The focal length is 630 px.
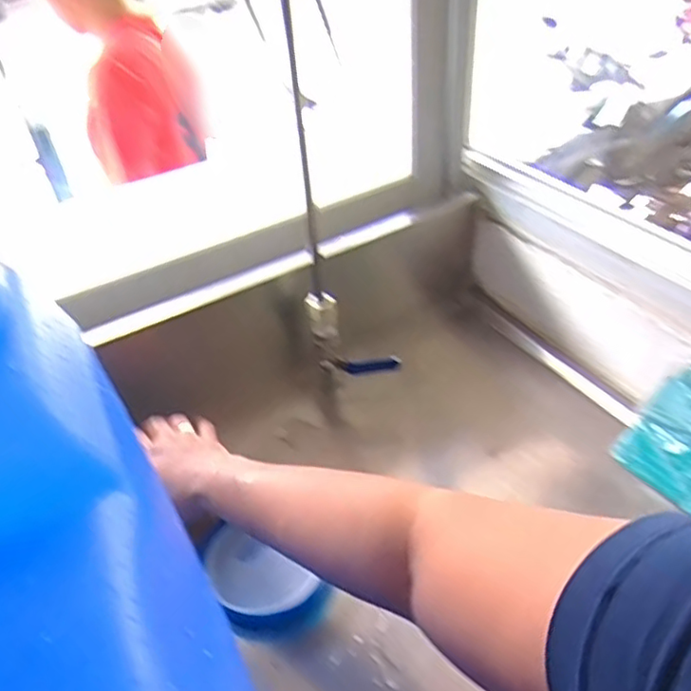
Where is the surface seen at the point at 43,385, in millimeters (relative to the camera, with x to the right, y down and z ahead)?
(-118, 16, 244)

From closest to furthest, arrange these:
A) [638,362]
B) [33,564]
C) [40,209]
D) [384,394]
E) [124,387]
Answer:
[33,564]
[638,362]
[384,394]
[124,387]
[40,209]

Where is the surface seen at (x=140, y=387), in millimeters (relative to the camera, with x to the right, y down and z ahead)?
(-294, 61, 901)

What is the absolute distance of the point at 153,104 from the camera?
1.21m

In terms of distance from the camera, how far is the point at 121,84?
46.24 inches

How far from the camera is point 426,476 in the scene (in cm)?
68.9

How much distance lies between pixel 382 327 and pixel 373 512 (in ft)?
1.63

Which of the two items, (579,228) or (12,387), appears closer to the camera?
(12,387)

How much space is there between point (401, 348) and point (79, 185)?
68.85 inches

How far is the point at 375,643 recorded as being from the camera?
0.53m

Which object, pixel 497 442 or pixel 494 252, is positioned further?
pixel 494 252

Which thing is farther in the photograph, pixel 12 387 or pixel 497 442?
pixel 497 442

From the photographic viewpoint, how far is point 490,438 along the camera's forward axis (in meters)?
0.70

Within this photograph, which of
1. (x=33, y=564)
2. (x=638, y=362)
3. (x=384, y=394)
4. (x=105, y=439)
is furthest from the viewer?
(x=384, y=394)

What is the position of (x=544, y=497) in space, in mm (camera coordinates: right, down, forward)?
(200, 153, 629)

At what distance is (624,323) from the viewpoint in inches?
26.88

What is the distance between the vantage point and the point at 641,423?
0.64 metres

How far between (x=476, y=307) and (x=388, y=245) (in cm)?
15.4

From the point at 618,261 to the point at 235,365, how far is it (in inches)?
19.76

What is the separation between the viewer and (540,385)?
759mm

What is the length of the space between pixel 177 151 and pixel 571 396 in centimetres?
91.9

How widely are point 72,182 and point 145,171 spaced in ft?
3.54

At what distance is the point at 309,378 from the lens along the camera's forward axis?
78.8 cm
